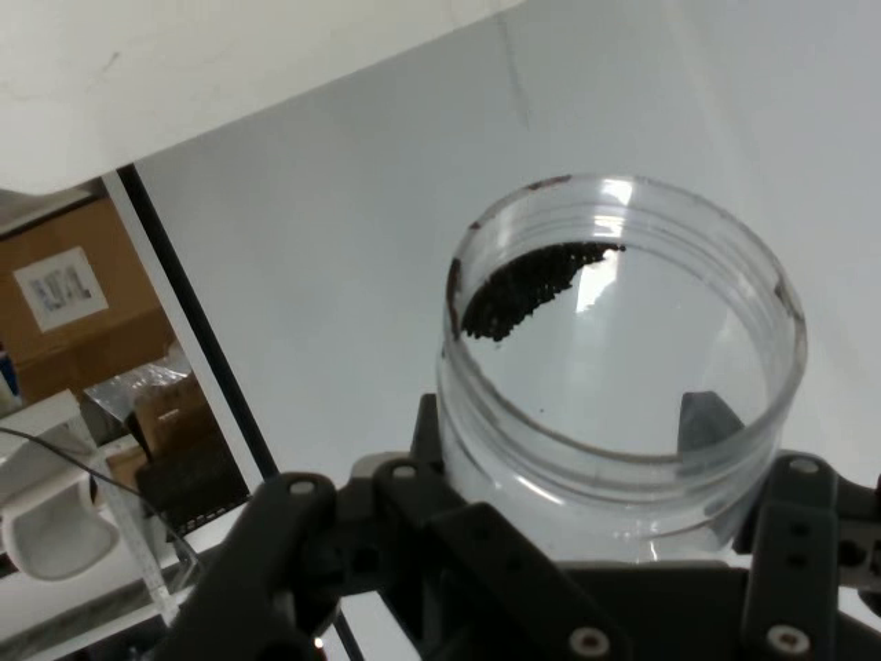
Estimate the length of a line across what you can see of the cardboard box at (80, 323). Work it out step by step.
Actual size ~ 22.5 cm
Endpoints: (40, 225), (104, 379)
Apparent size = sqrt((104 - 40)**2 + (379 - 225)**2) = 167 px
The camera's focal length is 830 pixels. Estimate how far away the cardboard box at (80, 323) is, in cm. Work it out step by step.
Distance from the camera = focal length * actual size / apparent size = 830 * 22.5 / 167 = 111.8 cm
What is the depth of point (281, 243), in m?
1.043
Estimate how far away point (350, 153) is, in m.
1.030
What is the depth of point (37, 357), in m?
1.157
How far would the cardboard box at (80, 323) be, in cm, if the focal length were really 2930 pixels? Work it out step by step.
Distance from the camera = focal length * actual size / apparent size = 2930 * 22.5 / 167 = 394.8 cm
